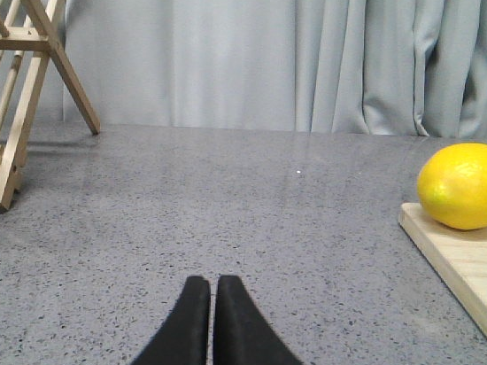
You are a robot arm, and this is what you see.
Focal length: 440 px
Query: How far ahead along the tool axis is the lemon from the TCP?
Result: about 194 mm
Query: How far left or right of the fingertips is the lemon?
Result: 176 mm right
